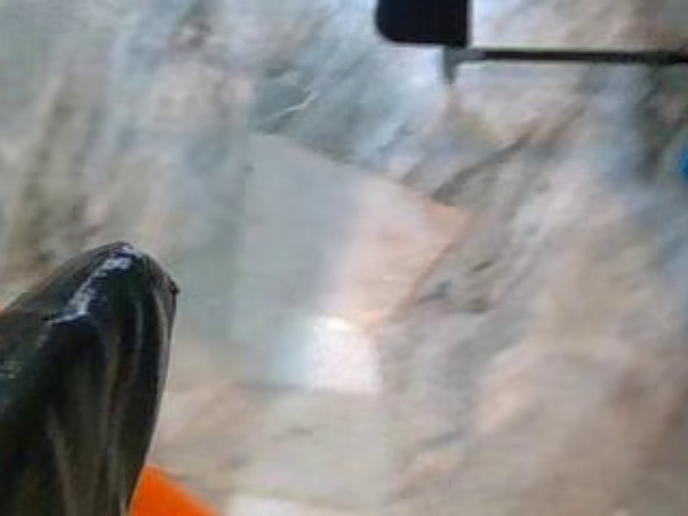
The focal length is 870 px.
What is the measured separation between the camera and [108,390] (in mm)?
81

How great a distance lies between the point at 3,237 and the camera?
1.05 metres

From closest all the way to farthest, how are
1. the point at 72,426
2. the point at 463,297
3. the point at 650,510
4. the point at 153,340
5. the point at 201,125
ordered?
1. the point at 72,426
2. the point at 153,340
3. the point at 650,510
4. the point at 463,297
5. the point at 201,125

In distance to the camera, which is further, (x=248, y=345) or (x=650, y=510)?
(x=248, y=345)

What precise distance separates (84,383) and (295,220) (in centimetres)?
92.8

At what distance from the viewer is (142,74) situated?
1216mm

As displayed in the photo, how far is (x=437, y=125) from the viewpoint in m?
1.06

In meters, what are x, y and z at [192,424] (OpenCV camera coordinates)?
(-0.147, 0.163, 0.856)

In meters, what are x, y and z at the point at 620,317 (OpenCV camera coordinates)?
(0.275, 0.059, 0.854)

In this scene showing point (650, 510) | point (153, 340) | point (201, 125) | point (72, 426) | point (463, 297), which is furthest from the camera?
point (201, 125)

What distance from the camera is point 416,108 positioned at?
1.09 metres

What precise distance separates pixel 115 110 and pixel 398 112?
1.252ft

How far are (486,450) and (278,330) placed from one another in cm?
25.1

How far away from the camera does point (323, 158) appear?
41.64 inches

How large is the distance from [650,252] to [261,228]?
1.400ft

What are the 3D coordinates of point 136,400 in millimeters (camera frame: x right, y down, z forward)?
(-21, 15, 91)

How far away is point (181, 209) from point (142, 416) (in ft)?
3.14

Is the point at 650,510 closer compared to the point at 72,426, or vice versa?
the point at 72,426

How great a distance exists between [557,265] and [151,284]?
2.770 feet

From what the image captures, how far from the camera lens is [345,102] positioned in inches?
44.00

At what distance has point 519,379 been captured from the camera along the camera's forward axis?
0.83m

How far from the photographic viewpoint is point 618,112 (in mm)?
1031
